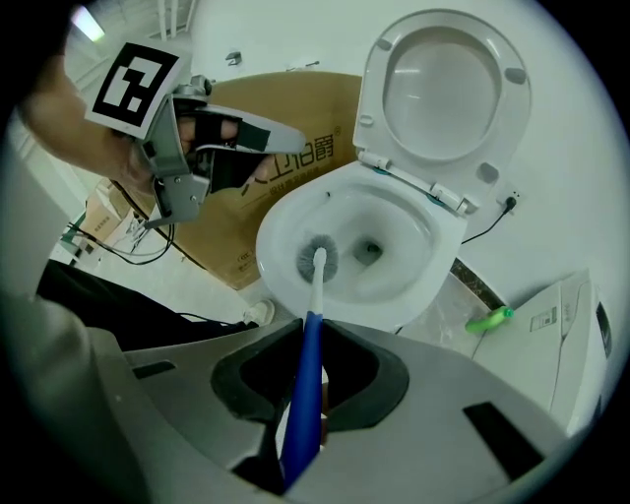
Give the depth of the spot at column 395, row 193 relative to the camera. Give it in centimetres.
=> 33.6 cm
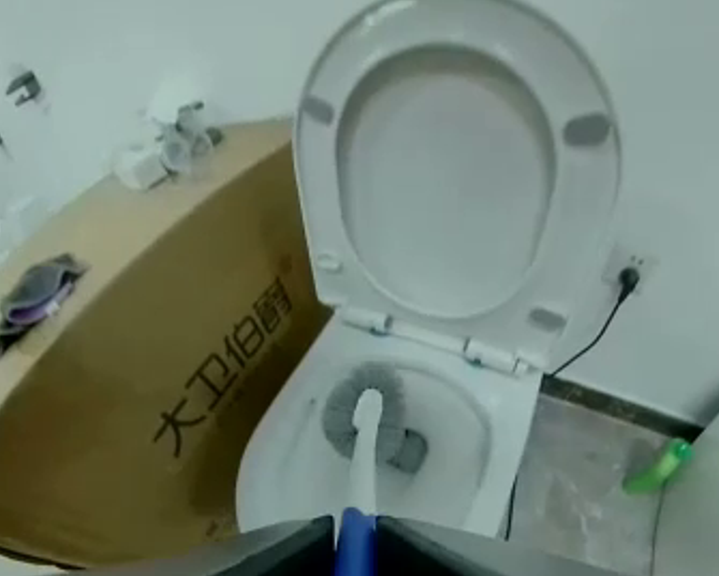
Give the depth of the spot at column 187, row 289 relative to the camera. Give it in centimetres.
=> 40.7 cm
